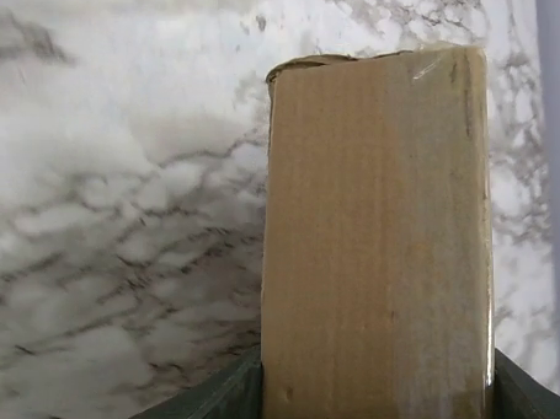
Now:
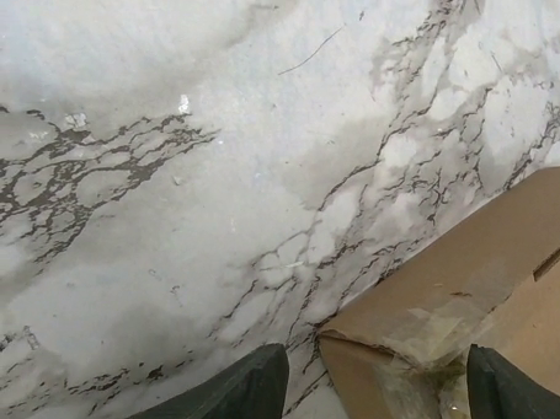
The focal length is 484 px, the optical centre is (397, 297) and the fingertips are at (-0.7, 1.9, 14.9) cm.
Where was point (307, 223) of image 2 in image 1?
[144, 170]
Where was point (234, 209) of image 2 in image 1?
[75, 125]
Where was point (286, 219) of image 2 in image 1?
[124, 158]
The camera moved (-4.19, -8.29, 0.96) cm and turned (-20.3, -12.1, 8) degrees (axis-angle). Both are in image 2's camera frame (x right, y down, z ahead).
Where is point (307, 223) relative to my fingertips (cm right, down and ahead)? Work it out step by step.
Match in image 1: (144, 170)
Lens distortion: small
With the camera's turn undone = (144, 170) rotated by (20.3, 12.1, -8) degrees = (208, 17)
Parallax in y = 17 - 223 = -206 px
Pixels from centre = 17 - 297 = -280 px
Depth = (focal length × move down - pixels from centre × move ahead) / parallax = (484 × (-8.29) - (-280) × 0.96) / (-206) = (-4012.36 - (-268.8)) / (-206) = -3743.56 / (-206) = 18.2 cm
Right of the camera = (x - centre x) × depth / focal length = (307 - 397) × 18.2 / 484 = -3.4 cm
Down from the camera = (y - centre y) × depth / focal length = (223 - 297) × 18.2 / 484 = -2.8 cm
Offset = (right, down, depth) - fingertips = (-3.4, -2.8, 18.2) - (-0.7, 1.9, 14.9) = (-2.7, -4.7, 3.3) cm
Between the fingers? no
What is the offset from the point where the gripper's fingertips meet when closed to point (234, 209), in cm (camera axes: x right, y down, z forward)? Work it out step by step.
Match in image 1: (75, 125)
Lens distortion: small
With the camera's turn undone = (75, 125) rotated by (20.3, 12.1, -8) degrees = (130, -19)
Parallax in y = -19 - 209 = -228 px
Pixels from centre = -19 - 297 = -316 px
Depth = (focal length × move down - pixels from centre × move ahead) / parallax = (484 × (-8.29) - (-316) × 0.96) / (-228) = (-4012.36 - (-303.36)) / (-228) = -3709 / (-228) = 16.3 cm
Right of the camera = (x - centre x) × depth / focal length = (234 - 397) × 16.3 / 484 = -5.5 cm
Down from the camera = (y - centre y) × depth / focal length = (209 - 297) × 16.3 / 484 = -3.0 cm
Offset = (right, down, depth) - fingertips = (-5.5, -3.0, 16.3) - (-0.7, 1.9, 14.9) = (-4.8, -4.9, 1.4) cm
Between the fingers? no
